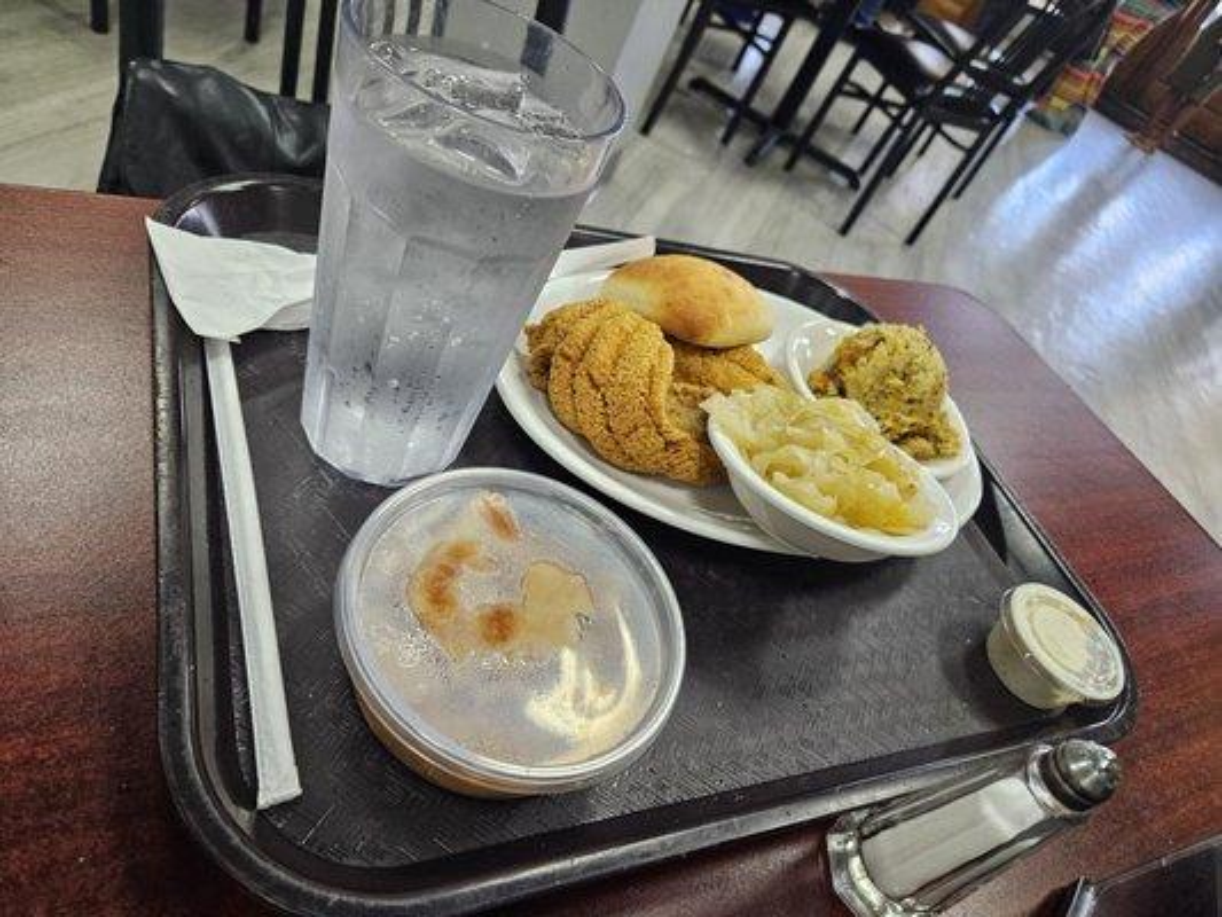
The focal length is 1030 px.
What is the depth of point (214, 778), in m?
0.340
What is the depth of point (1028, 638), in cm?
48.2
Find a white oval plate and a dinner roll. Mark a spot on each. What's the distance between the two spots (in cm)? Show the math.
White oval plate: pixel (640, 487), depth ≈ 49.8 cm
Dinner roll: pixel (693, 299), depth ≈ 54.3 cm
Gap across the image ≈ 10.2 cm
Depth gap = 54.3 - 49.8 = 4.5 cm
Total distance = √(gap across the image² + depth gap²) = √(10.2² + 4.5²) = 11.1 cm
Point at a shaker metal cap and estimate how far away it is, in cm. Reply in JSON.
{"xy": [1083, 773], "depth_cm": 36.9}
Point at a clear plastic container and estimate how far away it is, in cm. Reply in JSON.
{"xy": [510, 688], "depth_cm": 35.9}
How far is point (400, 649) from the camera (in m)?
0.358
